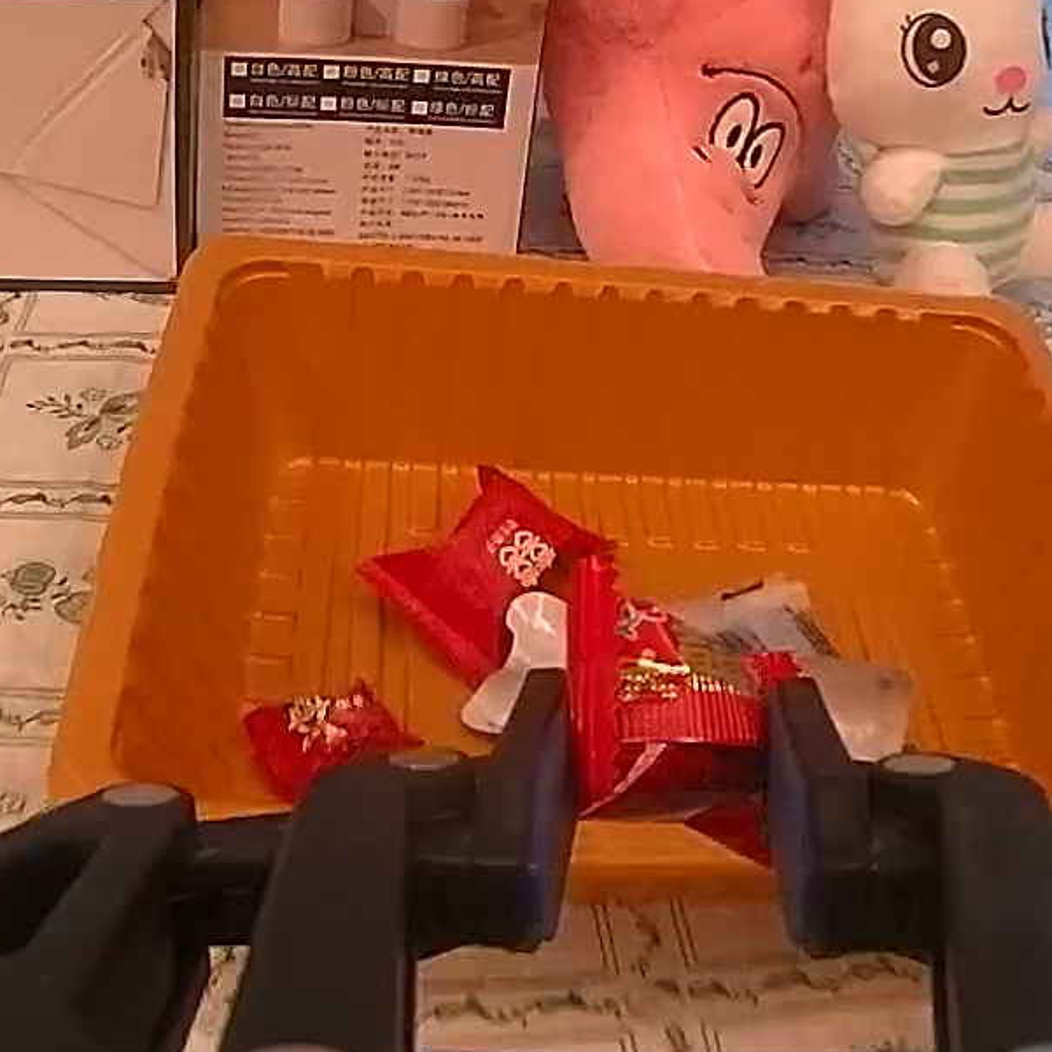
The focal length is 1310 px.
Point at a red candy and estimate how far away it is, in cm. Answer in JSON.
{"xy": [513, 540], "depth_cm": 36.1}
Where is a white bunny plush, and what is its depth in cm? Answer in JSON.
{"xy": [940, 42], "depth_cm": 50.6}
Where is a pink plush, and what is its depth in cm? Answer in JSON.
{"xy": [688, 20], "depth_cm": 51.9}
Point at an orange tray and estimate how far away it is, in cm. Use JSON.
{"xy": [902, 454], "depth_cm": 44.3}
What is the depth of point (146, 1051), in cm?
7.4
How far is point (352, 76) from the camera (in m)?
0.479
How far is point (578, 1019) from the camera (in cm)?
27.4
